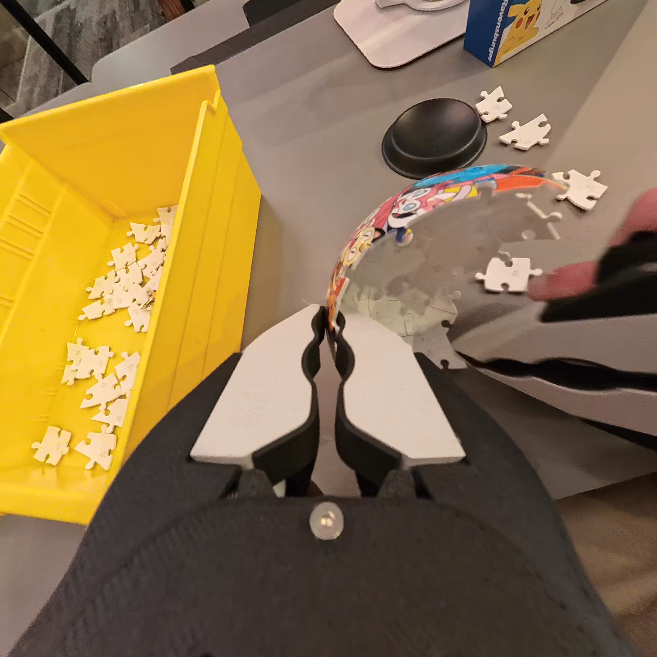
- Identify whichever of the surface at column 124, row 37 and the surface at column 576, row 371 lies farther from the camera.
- the surface at column 124, row 37
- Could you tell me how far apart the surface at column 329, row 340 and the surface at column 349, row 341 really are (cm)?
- 3.0 centimeters
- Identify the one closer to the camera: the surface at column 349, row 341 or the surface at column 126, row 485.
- the surface at column 126, row 485
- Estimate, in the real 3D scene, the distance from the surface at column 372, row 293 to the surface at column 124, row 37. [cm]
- 317.0 centimeters
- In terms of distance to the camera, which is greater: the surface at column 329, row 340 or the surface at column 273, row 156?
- the surface at column 273, row 156
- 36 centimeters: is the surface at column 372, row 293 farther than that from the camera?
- nope
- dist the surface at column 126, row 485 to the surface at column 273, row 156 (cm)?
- 32.5 centimeters
